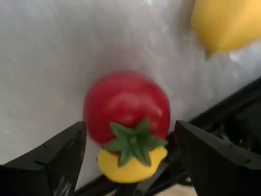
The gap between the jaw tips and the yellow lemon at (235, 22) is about 0.086m.
